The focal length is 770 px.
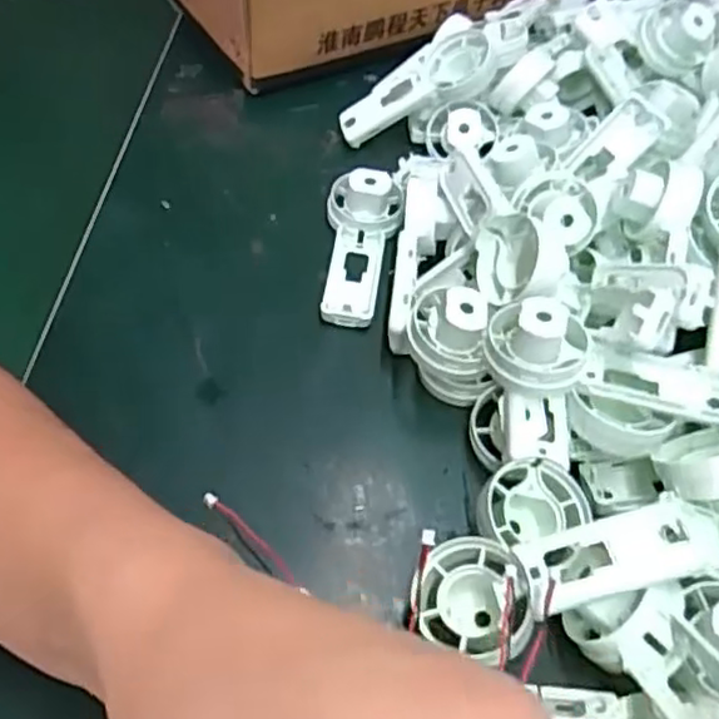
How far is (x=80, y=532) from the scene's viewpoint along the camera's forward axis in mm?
187

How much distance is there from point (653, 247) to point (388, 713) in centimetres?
26.5

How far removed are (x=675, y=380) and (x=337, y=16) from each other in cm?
28.6

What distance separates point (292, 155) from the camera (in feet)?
1.439

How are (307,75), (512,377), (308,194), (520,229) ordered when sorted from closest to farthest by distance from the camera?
(512,377) < (520,229) < (308,194) < (307,75)

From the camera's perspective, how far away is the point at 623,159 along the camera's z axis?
38.3cm

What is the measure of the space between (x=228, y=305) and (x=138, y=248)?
6.0 cm

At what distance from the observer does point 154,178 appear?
412 millimetres

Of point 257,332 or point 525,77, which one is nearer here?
point 257,332

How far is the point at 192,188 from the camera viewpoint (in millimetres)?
412

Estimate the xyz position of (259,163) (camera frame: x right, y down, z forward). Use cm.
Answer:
(-5.8, -11.3, 43.2)

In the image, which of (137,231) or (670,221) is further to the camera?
(137,231)

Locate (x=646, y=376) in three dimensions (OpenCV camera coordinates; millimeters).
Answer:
(113, 5, 320)

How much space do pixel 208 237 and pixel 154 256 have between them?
30 millimetres

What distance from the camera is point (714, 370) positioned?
1.023ft

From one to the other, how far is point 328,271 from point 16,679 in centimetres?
22.2

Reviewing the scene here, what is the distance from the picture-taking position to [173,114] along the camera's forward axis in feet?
1.486

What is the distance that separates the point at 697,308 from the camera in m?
0.302

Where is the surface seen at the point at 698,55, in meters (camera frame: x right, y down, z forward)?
(0.184, -0.167, 0.421)

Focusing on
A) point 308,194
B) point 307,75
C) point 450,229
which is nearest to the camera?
point 450,229

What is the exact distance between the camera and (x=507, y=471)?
0.304m

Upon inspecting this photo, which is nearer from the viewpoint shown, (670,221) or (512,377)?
(512,377)
